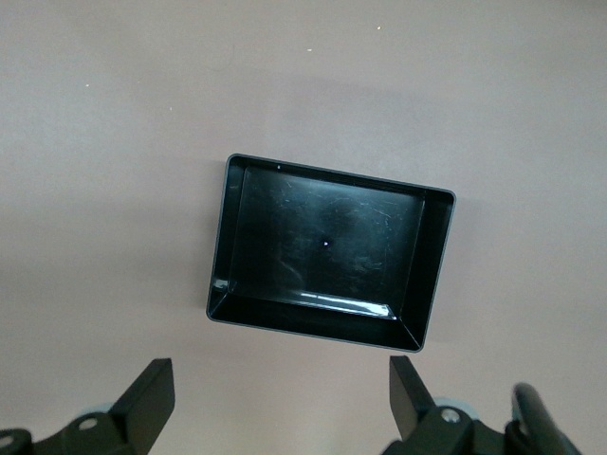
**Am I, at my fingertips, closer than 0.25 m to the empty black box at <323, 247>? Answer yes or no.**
no

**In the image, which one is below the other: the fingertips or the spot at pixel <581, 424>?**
the spot at pixel <581, 424>

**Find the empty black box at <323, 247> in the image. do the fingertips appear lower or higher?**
lower

